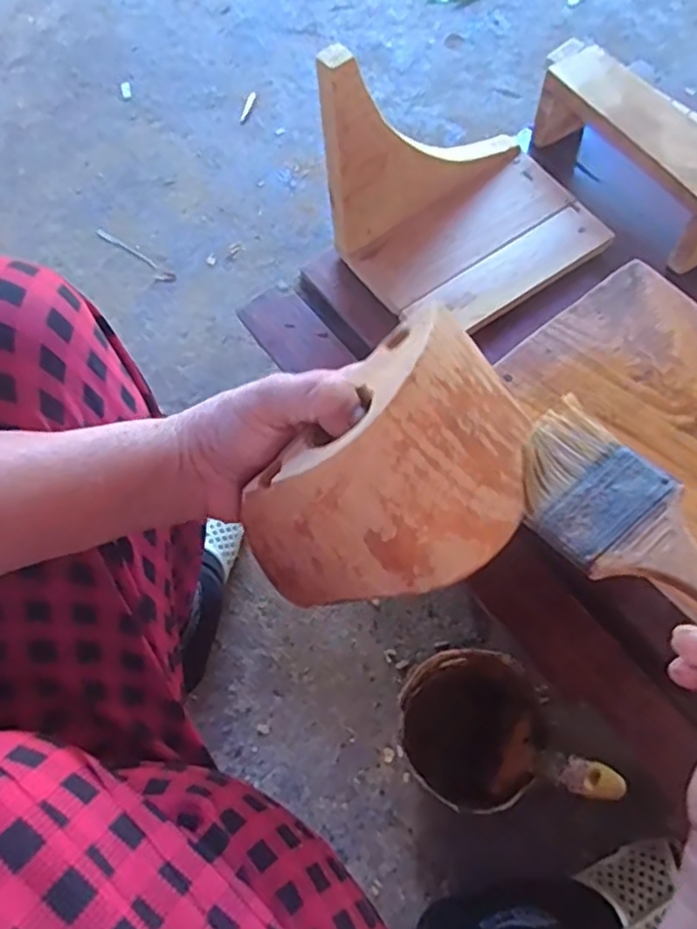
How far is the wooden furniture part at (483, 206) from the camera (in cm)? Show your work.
Edge pixels: (319, 52), (554, 281)
Real span ≈ 26.0 cm
Apparent span = sqrt((554 - 319)^2 + (281 - 52)^2) = 328 px
Focal length ≈ 690 px
Depth = focal length * real span / apparent span = 690 * 26.0 / 328 = 54.7 cm
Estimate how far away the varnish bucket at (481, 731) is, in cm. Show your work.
Edge pixels: (474, 648), (474, 814)
Real span ≈ 14.1 cm
Apparent span = 814 - 648 = 166 px
Depth = focal length * real span / apparent span = 690 * 14.1 / 166 = 58.6 cm
